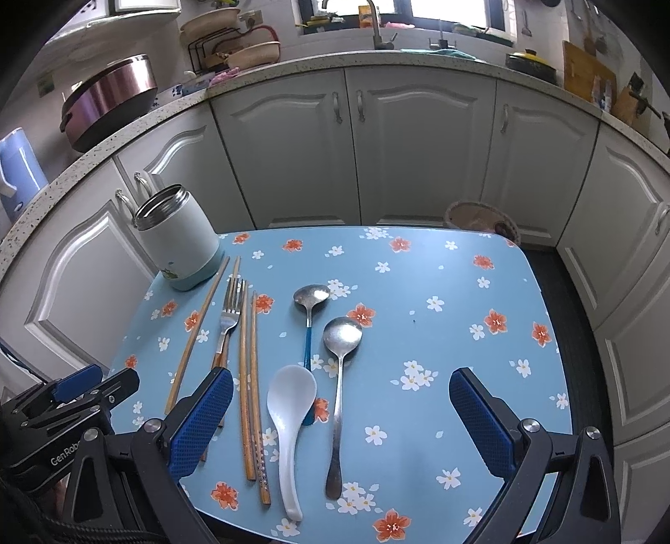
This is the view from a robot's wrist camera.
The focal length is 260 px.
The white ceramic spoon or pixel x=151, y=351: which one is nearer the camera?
the white ceramic spoon

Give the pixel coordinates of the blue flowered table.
x=460, y=334

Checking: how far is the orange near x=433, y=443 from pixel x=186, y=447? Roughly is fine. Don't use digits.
orange not visible

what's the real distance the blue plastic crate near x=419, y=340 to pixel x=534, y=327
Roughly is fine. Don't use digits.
not in the image

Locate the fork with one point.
x=228, y=318

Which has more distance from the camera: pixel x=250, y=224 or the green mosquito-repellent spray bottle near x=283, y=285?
no green mosquito-repellent spray bottle in view

